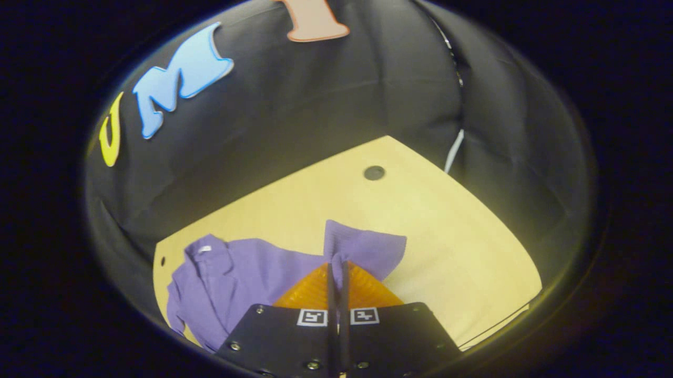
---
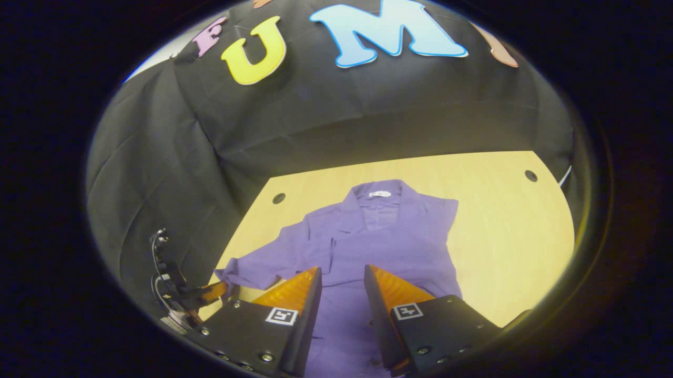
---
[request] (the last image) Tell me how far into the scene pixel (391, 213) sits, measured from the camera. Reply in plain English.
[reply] Pixel (391, 213) is at a depth of 365mm.
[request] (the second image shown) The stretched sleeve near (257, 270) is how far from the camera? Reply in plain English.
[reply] Looking through the camera, the stretched sleeve near (257, 270) is about 369mm away.
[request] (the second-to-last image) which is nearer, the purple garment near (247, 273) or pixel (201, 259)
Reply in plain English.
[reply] Between the purple garment near (247, 273) and pixel (201, 259), the one closer to the camera is the purple garment near (247, 273).
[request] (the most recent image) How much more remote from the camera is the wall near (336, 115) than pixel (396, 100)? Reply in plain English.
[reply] The difference in camera distance, the wall near (336, 115) minus pixel (396, 100), is 101mm.
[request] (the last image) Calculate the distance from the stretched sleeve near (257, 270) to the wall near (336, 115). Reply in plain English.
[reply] The vector from the stretched sleeve near (257, 270) to the wall near (336, 115) has a length of 525mm.
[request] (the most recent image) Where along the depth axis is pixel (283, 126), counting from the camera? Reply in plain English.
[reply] The camera sees pixel (283, 126) at a depth of 551mm.
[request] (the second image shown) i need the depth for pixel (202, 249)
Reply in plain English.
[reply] Looking through the camera, pixel (202, 249) is about 1000mm away.
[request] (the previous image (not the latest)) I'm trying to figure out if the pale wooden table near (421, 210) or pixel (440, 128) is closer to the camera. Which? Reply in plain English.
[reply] Looking at the pale wooden table near (421, 210) and pixel (440, 128), what sits nearer the lens is the pale wooden table near (421, 210).
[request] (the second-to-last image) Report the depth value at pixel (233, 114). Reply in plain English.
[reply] The camera sees pixel (233, 114) at a depth of 283mm.
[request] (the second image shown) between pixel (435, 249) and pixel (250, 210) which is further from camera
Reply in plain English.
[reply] Seen from the camera, of pixel (435, 249) and pixel (250, 210) the further one is pixel (250, 210).
